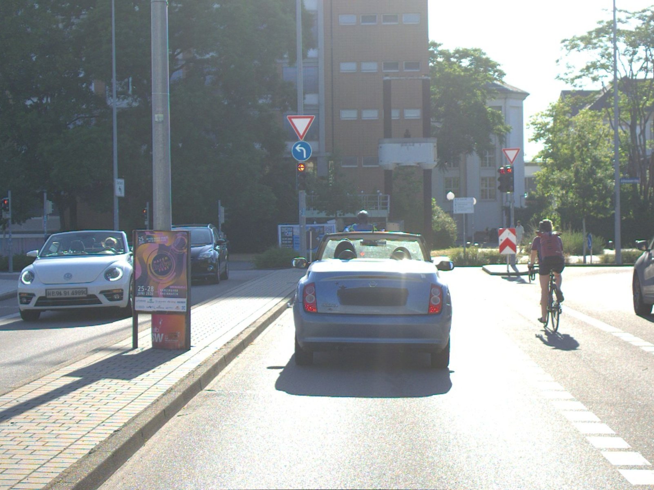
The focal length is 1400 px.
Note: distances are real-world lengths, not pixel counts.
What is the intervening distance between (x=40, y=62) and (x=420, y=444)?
71.4 m

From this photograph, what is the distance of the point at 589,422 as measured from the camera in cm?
1089

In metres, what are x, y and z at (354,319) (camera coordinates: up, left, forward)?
(-0.73, -0.27, 13.86)

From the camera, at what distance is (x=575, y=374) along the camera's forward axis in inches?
560

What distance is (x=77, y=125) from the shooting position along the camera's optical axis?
3126 inches

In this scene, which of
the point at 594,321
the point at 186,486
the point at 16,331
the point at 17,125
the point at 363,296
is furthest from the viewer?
the point at 17,125

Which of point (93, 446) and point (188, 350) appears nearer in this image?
point (93, 446)

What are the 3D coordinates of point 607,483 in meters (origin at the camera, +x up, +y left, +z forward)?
(-1.39, -1.65, 8.22)

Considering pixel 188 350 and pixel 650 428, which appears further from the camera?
pixel 188 350

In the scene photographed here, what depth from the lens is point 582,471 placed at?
8.69 meters

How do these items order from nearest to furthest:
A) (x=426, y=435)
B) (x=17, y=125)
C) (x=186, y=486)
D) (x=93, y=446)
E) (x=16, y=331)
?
1. (x=186, y=486)
2. (x=93, y=446)
3. (x=426, y=435)
4. (x=16, y=331)
5. (x=17, y=125)

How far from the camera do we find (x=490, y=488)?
8.10 metres

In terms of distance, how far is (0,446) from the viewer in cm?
848

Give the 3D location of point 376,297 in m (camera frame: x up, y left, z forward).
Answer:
(-0.52, -0.49, 13.99)

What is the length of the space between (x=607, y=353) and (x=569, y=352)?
0.44 m

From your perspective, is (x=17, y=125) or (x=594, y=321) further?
(x=17, y=125)

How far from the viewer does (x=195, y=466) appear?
8677 millimetres

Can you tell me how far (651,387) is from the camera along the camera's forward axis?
13336 millimetres

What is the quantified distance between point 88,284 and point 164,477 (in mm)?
14189

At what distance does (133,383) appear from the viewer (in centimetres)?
1179

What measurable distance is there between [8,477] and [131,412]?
2719 mm

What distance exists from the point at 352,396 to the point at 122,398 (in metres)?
2.26

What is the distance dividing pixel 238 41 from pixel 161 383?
6902cm
